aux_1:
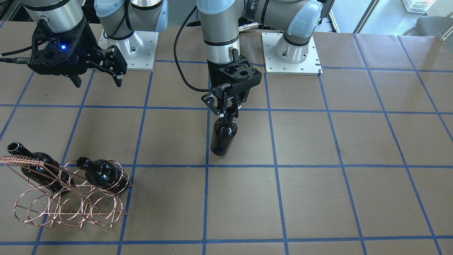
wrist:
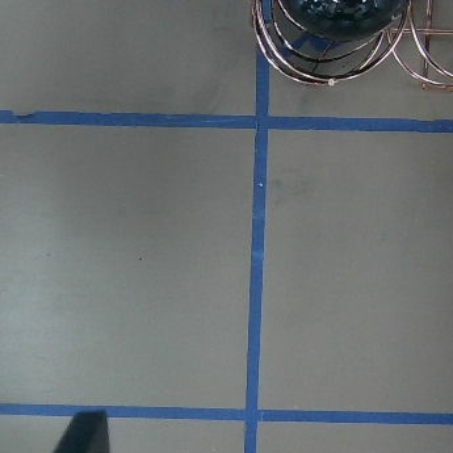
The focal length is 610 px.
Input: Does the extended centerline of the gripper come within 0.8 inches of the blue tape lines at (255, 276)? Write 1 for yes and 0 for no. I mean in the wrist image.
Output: 0
